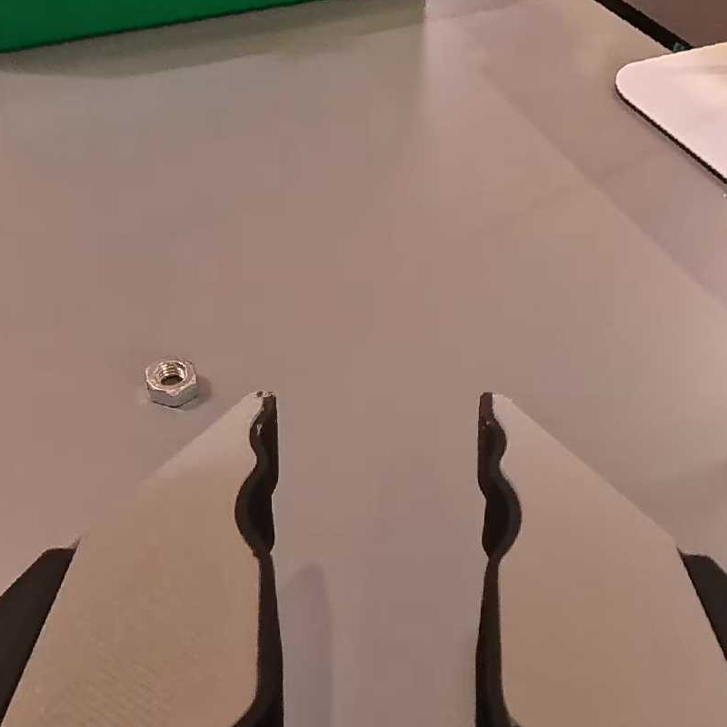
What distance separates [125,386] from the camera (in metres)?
0.27

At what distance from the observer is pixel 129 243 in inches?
12.54

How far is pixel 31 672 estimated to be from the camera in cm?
7.3

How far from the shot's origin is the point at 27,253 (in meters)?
0.31

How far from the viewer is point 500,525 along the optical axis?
104mm

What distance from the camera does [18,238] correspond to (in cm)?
31.7

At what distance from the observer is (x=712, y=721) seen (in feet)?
0.22
